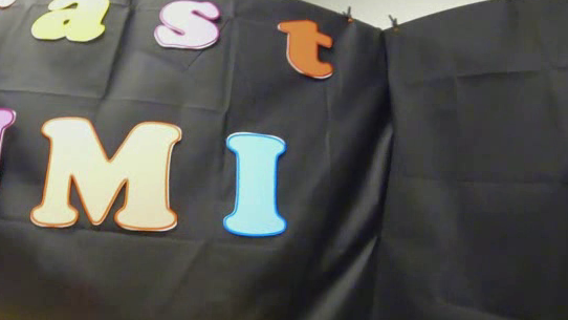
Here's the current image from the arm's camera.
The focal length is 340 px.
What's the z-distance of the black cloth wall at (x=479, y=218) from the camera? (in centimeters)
76.7 cm
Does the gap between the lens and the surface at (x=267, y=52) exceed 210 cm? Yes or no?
No
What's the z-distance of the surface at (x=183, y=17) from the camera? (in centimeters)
79.6 cm
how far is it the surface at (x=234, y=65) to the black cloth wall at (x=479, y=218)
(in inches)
29.8 in
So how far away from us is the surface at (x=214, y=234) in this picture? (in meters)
0.723 m
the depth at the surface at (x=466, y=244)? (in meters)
0.774 m
